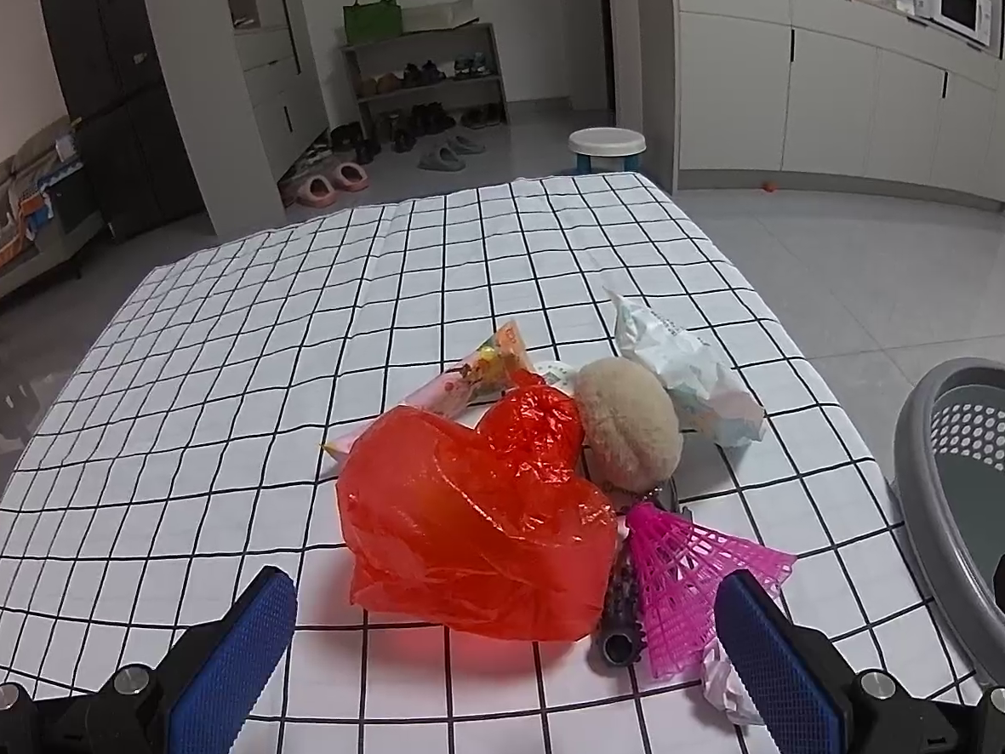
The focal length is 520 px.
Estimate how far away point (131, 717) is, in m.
0.053
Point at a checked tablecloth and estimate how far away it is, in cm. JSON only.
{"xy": [235, 385], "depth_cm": 37.0}
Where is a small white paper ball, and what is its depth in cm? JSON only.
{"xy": [728, 691], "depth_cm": 18.4}
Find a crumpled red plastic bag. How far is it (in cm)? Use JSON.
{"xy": [473, 521], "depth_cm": 14.8}
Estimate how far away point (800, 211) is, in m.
1.486
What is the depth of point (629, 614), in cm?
20.5
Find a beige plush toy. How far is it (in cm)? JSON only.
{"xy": [630, 423], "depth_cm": 22.1}
